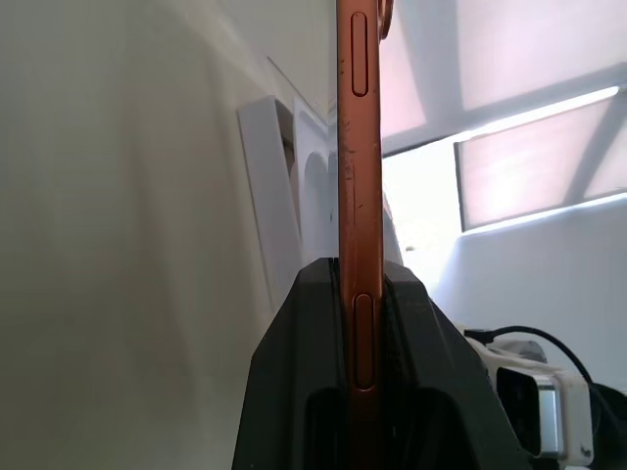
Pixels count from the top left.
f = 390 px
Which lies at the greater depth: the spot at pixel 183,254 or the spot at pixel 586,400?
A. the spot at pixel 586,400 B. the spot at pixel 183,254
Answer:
A
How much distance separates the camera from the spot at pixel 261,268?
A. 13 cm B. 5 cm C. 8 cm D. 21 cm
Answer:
D
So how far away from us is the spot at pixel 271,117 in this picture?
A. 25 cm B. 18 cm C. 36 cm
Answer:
A
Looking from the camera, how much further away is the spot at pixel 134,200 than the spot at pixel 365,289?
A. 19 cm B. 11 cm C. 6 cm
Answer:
C
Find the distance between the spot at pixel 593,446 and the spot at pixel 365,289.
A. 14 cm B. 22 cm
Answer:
B
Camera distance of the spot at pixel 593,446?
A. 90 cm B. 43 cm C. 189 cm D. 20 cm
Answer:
D
